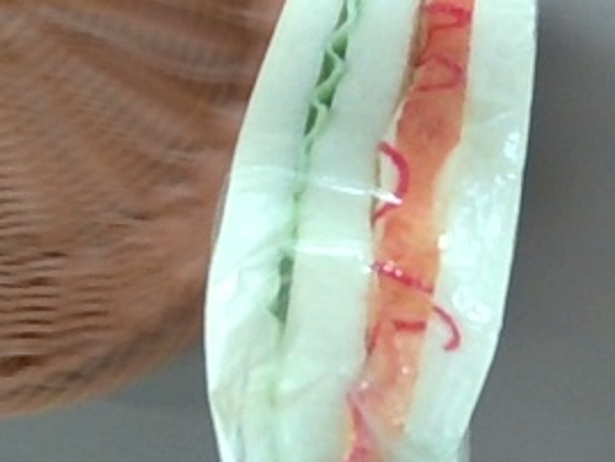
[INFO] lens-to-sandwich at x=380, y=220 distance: 133 mm
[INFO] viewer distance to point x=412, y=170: 136 mm
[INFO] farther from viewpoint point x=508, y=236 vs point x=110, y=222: Point x=110, y=222
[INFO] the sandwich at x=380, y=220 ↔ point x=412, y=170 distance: 10 mm
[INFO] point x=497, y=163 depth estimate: 136 mm
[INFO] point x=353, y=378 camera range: 124 mm
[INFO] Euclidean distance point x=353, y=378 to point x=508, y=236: 32 mm
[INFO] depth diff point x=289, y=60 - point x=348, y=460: 34 mm
